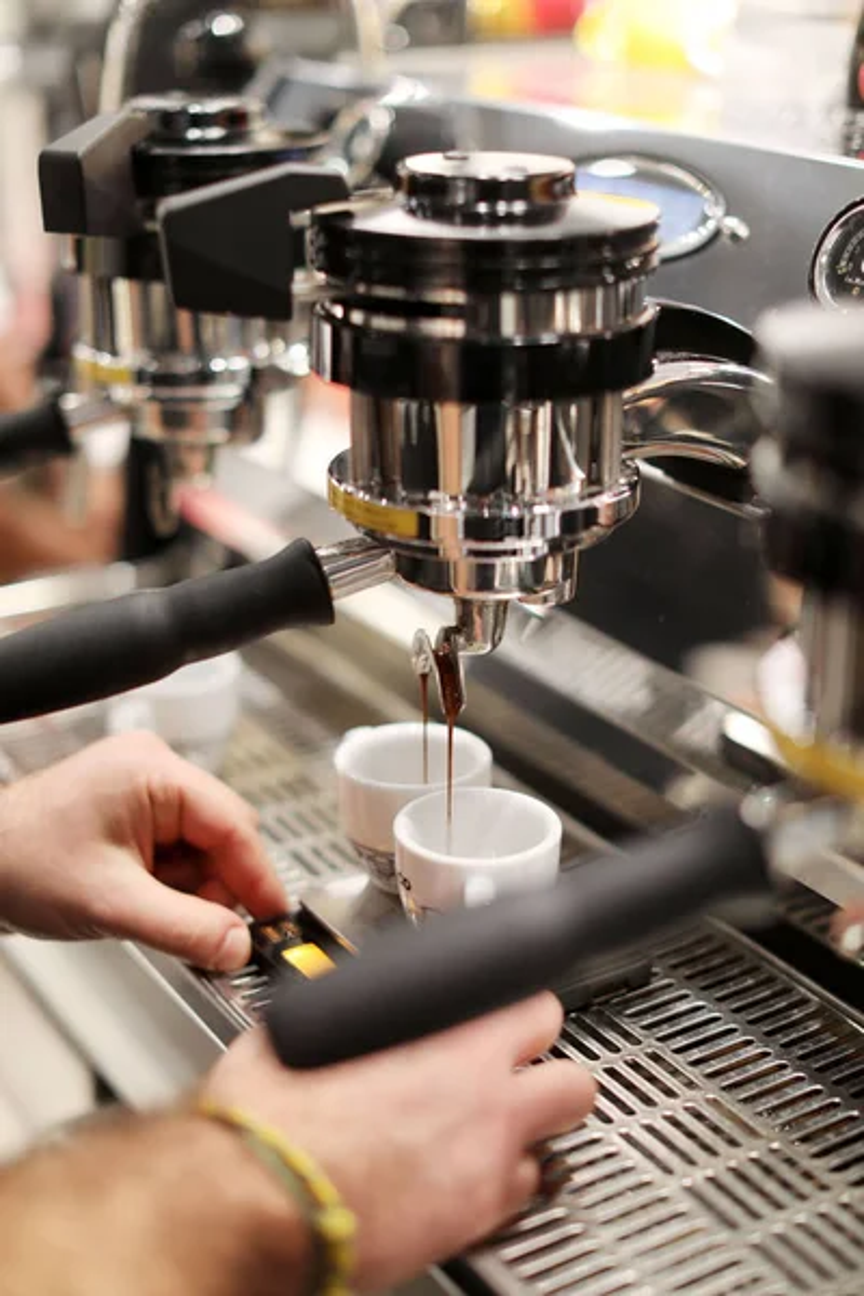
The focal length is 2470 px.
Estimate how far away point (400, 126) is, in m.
1.003
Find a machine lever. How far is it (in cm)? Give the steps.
Pixel: (521, 942)
Opposite edges: (271, 1037), (763, 847)
Span in pixels = √((763 - 271)² + (1037 - 847)²) = 527 px
Actual span ≈ 13.4 cm
Depth = focal length · actual span / span in pixels = 2470 · 13.4 / 527 = 62.8 cm
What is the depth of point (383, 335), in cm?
67.5
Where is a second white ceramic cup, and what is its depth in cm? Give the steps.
Pixel: (398, 783)
Opposite edges: (346, 834), (465, 731)
Span in pixels = √((465 - 346)² + (834 - 731)²) = 157 px
Actual span ≈ 5.3 cm
Depth = focal length · actual span / span in pixels = 2470 · 5.3 / 157 = 83.4 cm
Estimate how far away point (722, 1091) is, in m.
0.746
